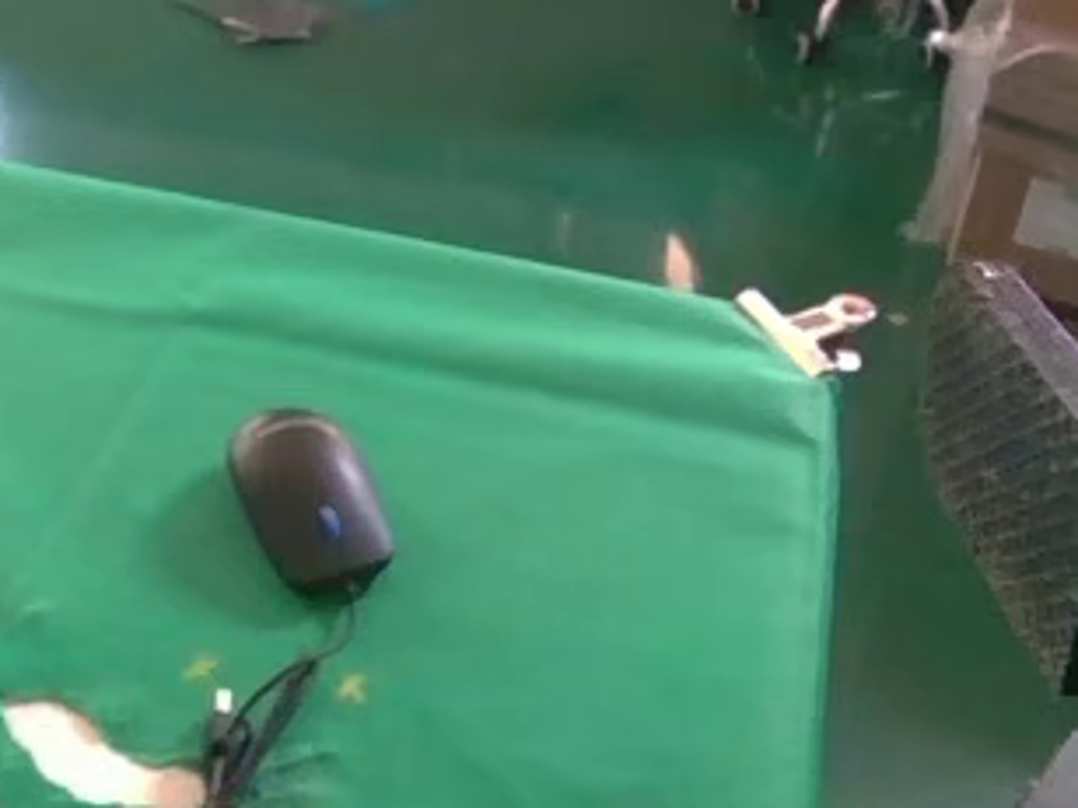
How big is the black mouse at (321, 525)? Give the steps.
Actual size ~ 9.1 cm
Edge pixels: (266, 413), (355, 592)
Size in the image = sqrt((355 - 266)**2 + (592 - 413)**2) = 200 px
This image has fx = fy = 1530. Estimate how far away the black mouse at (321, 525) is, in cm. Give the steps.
Distance from the camera = focal length * actual size / size in the image = 1530 * 9.1 / 200 = 69.6 cm
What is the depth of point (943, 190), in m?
2.193
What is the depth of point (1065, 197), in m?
1.961
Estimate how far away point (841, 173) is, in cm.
253.8
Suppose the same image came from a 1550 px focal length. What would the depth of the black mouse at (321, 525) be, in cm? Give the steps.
Distance from the camera = focal length * actual size / size in the image = 1550 * 9.1 / 200 = 70.5 cm
